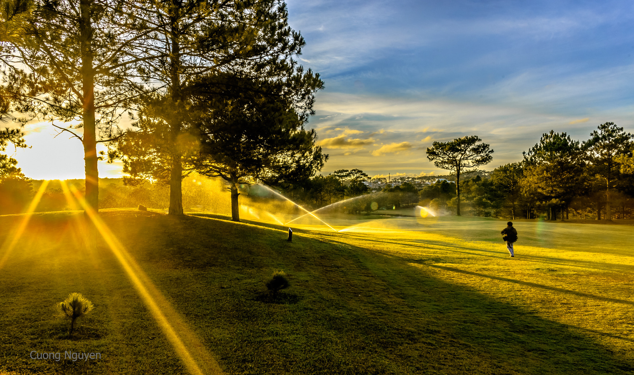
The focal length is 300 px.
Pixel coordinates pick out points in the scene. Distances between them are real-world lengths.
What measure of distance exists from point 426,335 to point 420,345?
0.52 m

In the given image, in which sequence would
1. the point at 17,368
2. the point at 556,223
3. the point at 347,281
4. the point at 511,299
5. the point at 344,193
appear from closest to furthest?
the point at 17,368 < the point at 511,299 < the point at 347,281 < the point at 556,223 < the point at 344,193

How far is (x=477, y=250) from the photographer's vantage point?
17.7 meters

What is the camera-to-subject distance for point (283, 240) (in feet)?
49.4

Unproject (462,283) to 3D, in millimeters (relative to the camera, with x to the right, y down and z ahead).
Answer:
(5014, 3325, 10211)

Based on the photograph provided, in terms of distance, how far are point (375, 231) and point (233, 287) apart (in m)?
24.7

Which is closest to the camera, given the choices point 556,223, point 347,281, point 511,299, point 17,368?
point 17,368

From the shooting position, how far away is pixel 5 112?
10812mm

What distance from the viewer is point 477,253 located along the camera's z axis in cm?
1672

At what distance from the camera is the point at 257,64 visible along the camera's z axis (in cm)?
1273

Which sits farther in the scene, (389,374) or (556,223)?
(556,223)

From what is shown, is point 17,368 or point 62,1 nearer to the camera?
point 17,368

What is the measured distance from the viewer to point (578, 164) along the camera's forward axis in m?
45.1

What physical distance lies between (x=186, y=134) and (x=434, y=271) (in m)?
11.2

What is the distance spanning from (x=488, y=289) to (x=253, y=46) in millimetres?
12409

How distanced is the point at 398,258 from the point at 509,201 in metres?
61.3

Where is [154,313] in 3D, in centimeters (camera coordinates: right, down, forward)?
(-348, 270, 636)

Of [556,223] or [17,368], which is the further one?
[556,223]

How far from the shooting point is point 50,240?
11.3 meters

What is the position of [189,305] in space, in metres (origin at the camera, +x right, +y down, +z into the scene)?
(-2.98, 2.76, 6.95)

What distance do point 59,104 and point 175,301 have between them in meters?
10.3

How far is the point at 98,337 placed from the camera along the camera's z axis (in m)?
5.21

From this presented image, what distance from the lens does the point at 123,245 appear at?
11.4m
